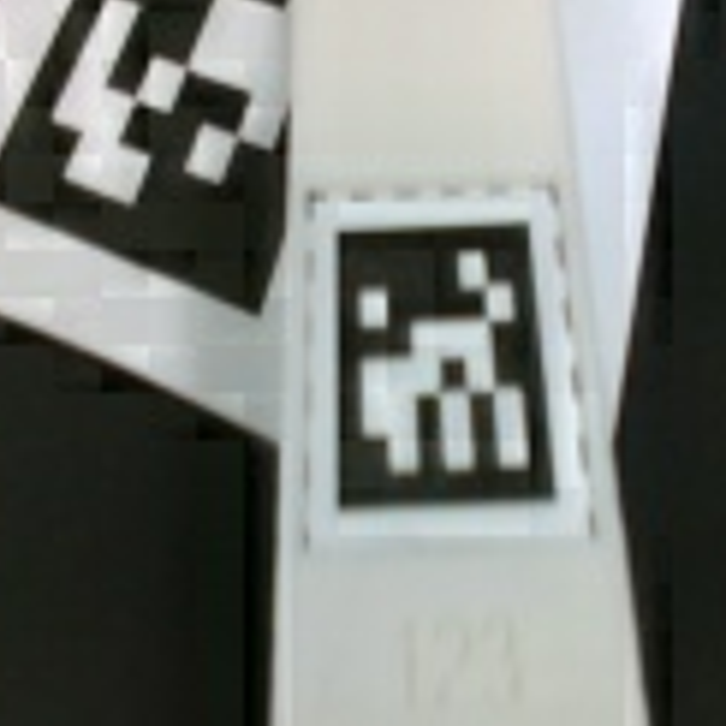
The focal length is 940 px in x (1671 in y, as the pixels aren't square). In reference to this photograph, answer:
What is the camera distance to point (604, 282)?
5.21 inches

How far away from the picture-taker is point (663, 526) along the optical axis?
4.61 inches

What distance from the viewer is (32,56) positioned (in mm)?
161

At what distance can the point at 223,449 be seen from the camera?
0.128 meters

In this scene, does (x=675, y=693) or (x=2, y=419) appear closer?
(x=675, y=693)

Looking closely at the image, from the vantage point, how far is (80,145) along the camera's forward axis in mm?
152

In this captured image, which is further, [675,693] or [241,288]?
[241,288]

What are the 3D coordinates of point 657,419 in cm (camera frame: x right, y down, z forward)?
(3.9, 0.4, 12.3)

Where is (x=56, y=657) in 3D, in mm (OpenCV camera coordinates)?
(-38, 21, 118)

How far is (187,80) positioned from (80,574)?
0.054 metres

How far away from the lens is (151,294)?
0.456ft

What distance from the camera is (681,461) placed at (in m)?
0.120

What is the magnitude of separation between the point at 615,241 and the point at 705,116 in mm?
21

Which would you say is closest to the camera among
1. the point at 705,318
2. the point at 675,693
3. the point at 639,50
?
the point at 675,693

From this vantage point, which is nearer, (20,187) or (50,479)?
(50,479)

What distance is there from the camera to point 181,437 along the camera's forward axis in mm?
129

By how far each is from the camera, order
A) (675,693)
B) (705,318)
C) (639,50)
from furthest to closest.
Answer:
(639,50), (705,318), (675,693)

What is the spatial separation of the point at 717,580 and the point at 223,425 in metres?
0.065

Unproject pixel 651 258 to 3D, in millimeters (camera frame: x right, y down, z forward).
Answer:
(41, -8, 134)

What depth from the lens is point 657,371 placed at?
0.126 m
